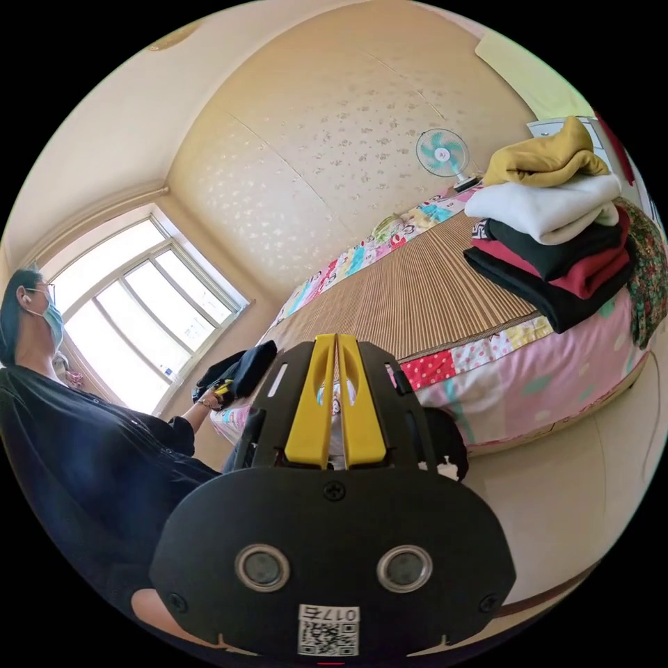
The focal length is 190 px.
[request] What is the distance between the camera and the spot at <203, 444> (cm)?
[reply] Looks like 134.6 centimetres.
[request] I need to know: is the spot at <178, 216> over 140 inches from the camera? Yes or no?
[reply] no
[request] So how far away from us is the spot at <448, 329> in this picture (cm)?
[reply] I'd say 36.2 centimetres.
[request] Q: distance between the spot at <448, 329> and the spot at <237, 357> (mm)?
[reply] It comes to 1226 millimetres.
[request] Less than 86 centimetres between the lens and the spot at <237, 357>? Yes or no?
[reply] no
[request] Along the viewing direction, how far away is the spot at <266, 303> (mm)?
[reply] 2480 millimetres.
